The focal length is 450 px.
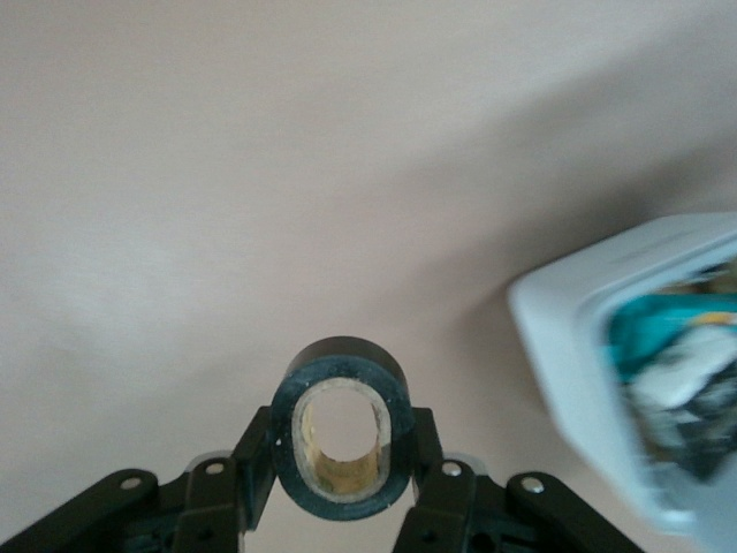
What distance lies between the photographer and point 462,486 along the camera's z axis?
0.108m

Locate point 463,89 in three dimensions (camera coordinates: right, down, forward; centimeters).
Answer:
(6.6, -13.9, 32.1)

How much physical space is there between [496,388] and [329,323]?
0.465 ft

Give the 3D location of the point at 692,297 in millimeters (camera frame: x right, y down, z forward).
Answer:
(176, 9, 242)

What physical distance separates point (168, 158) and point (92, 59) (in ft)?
0.265

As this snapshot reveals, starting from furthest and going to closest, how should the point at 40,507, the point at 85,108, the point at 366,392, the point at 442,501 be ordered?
the point at 40,507 → the point at 85,108 → the point at 366,392 → the point at 442,501

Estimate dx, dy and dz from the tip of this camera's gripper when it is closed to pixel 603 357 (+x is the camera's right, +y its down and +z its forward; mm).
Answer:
(127, -24, 59)

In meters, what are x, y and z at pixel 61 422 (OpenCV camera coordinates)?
(-0.236, 0.107, 0.336)

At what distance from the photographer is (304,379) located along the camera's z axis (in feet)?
0.447

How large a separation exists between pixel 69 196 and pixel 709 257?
1.305 feet

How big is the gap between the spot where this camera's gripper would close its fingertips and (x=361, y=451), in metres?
0.202

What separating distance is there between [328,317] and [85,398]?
194mm

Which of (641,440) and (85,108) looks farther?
(85,108)

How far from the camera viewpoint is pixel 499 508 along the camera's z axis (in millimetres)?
108

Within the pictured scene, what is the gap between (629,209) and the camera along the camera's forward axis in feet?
1.114

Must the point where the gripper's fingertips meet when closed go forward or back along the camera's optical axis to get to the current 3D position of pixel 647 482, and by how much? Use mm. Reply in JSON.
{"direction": "forward", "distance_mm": 72}

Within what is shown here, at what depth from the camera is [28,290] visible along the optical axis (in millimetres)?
322

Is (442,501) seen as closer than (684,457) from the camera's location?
Yes

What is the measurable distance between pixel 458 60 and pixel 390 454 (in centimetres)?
28.3

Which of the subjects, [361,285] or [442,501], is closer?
[442,501]

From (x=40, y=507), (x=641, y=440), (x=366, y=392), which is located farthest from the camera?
(x=40, y=507)

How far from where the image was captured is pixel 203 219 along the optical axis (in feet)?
1.057

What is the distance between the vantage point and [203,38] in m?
0.305

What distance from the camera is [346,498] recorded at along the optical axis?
0.141 metres

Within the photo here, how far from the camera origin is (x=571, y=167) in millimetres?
333

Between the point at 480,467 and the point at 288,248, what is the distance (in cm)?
23.1

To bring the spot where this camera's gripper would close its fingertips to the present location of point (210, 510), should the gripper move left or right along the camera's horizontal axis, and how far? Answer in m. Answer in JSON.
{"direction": "left", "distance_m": 0.024}
